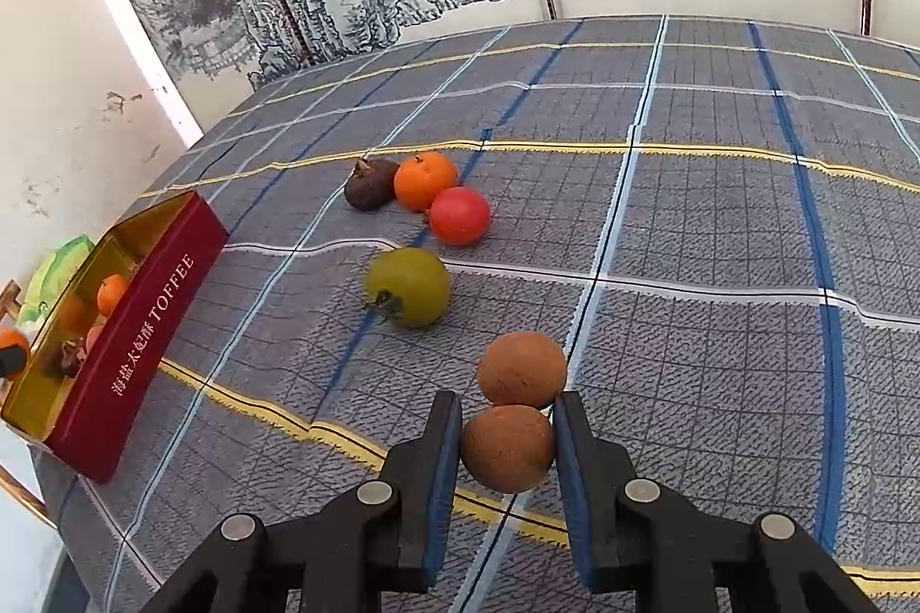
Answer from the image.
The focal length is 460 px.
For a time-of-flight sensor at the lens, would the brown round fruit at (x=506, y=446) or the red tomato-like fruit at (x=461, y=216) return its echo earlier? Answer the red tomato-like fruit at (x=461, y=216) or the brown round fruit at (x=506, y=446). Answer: the brown round fruit
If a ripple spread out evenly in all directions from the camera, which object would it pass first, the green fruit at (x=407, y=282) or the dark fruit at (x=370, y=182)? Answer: the green fruit
